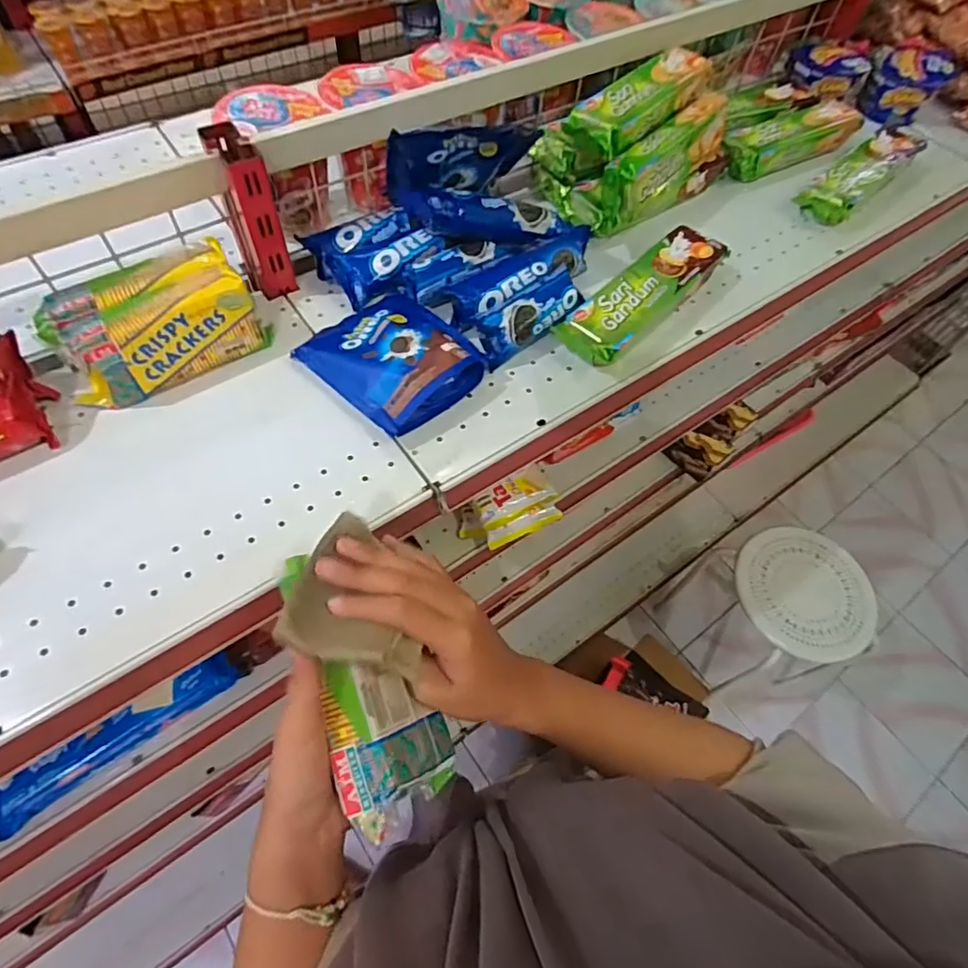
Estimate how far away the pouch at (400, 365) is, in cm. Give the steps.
Edge pixels: (292, 353), (484, 371)
Physical size: about 17.5 cm
Size in the image = sqrt((484 - 292)^2 + (371 - 353)^2) = 193 px
Focal length: about 570 px
Depth = focal length * physical size / size in the image = 570 * 17.5 / 193 = 51.7 cm
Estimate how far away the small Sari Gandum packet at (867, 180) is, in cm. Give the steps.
Edge pixels: (809, 217), (911, 130)
Physical size: about 16.3 cm
Size in the image = sqrt((911 - 809)^2 + (217 - 130)^2) = 134 px
Depth = focal length * physical size / size in the image = 570 * 16.3 / 134 = 69.3 cm
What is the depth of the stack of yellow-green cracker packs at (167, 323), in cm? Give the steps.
Edge pixels: (64, 361), (245, 281)
Physical size: about 17.2 cm
Size in the image = sqrt((245 - 64)^2 + (361 - 281)^2) = 198 px
Depth = focal length * physical size / size in the image = 570 * 17.2 / 198 = 49.5 cm
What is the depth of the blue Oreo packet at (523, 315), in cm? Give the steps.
Edge pixels: (482, 347), (578, 290)
Physical size: about 10.6 cm
Size in the image = sqrt((578 - 482)^2 + (347 - 290)^2) = 112 px
Depth = focal length * physical size / size in the image = 570 * 10.6 / 112 = 53.9 cm
